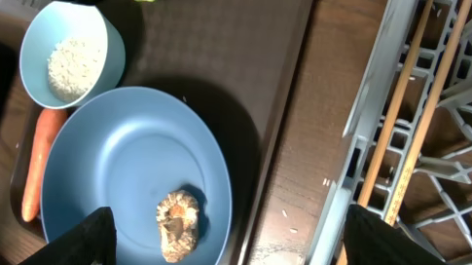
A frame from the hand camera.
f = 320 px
Input: How far should I advance the hand so its fingertips are level with the light-blue cup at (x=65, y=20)? Measure in inches. Format: JSON
Output: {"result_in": 11.6}
Input: In the wrist camera image, what side-to-side and up-down translation aligns the tool tip with the dark-brown serving tray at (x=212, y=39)? Measure in inches. Format: JSON Count left and up as positive.
Output: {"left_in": 0.9, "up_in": 0.4}
Input: Could you estimate how far the dark-brown serving tray is from the camera? Measure in inches. Format: JSON
Output: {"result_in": 12.8}
Input: how much do we shift the wrist sideways to center the fingers on the light-blue cup
Measure in inches. Format: JSON Count left as positive.
Output: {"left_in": 7.5}
Input: vertical offset of the light-blue cup from the tool axis in the gripper's own frame? Measure in inches. Format: JSON Positive means up.
Output: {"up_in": 0.9}
